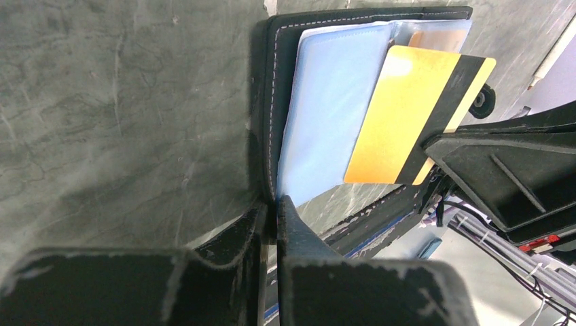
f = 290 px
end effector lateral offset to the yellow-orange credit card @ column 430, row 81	Right: 7.6 cm
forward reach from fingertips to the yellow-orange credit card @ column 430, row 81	4.1 cm
